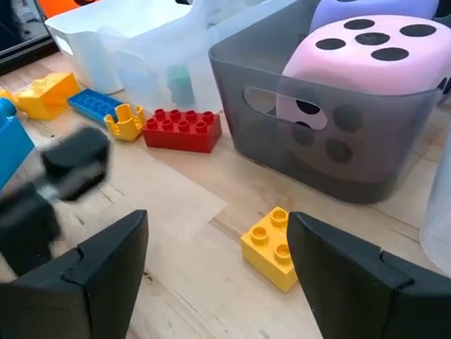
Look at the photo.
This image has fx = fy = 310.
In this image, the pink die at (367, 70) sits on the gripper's right.
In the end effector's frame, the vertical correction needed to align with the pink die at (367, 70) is 49 mm up.
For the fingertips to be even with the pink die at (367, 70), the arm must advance 67 mm.
